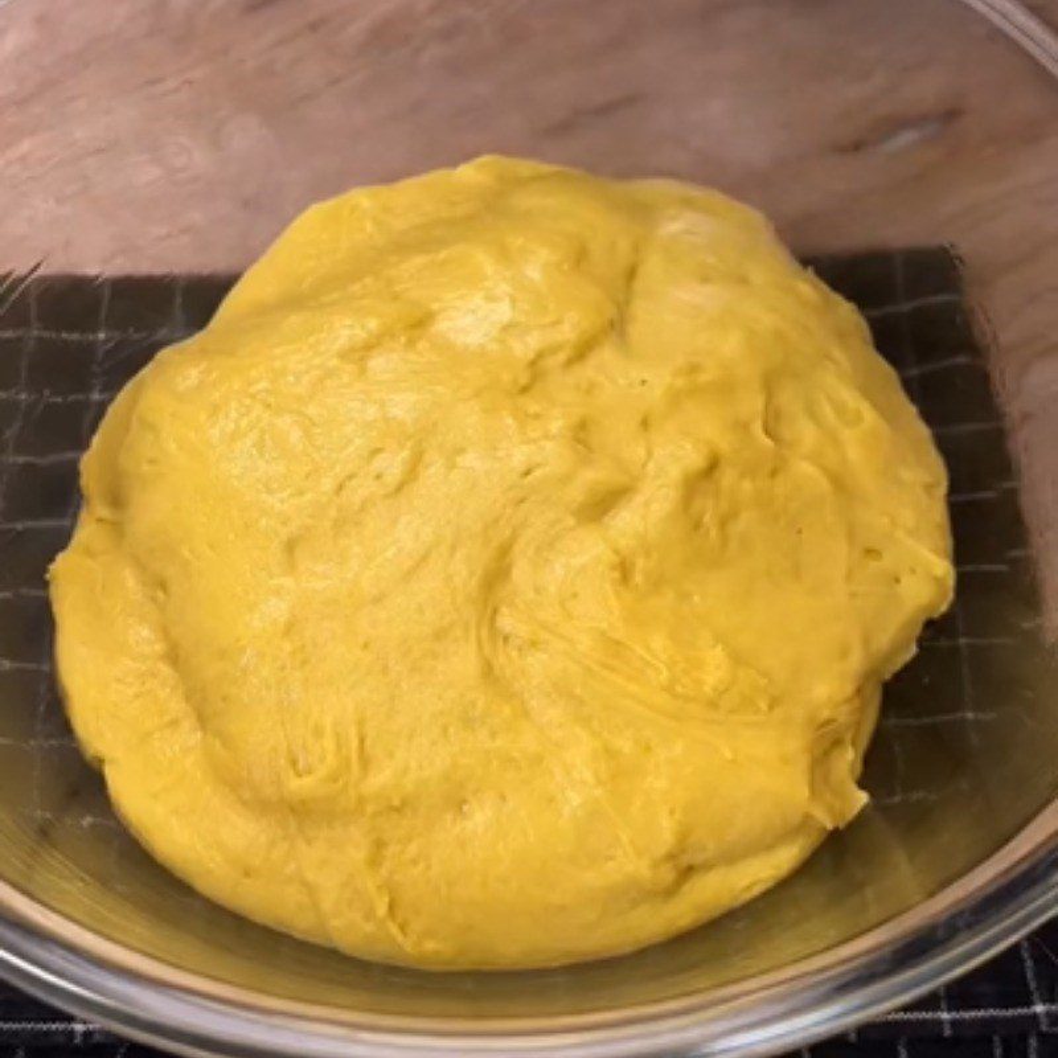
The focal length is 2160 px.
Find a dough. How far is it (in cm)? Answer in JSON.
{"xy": [501, 574], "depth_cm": 40.7}
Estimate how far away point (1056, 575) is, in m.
0.44
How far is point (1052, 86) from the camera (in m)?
0.46
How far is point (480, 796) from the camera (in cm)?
40.0
